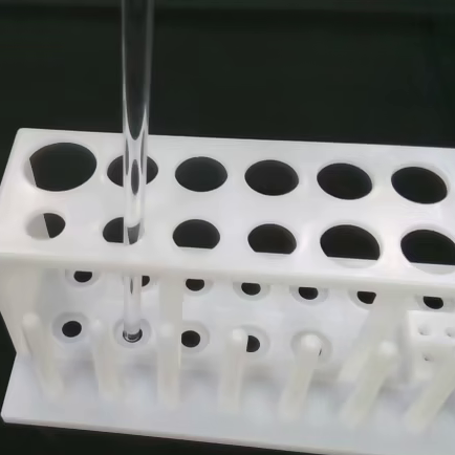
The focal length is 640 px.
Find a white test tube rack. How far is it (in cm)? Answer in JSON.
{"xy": [248, 316], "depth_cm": 31.7}
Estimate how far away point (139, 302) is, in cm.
29.1
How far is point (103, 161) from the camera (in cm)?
26.8
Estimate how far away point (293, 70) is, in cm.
43.1
